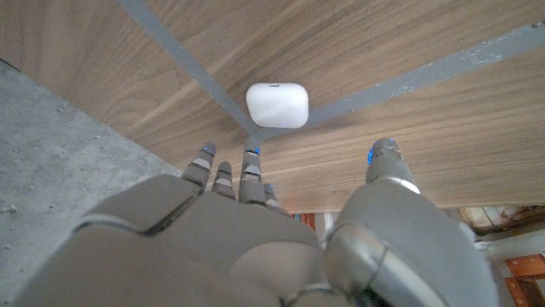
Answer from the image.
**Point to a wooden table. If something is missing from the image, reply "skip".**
[409, 43]

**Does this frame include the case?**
yes

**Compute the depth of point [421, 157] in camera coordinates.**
About 21.8 cm from the camera.

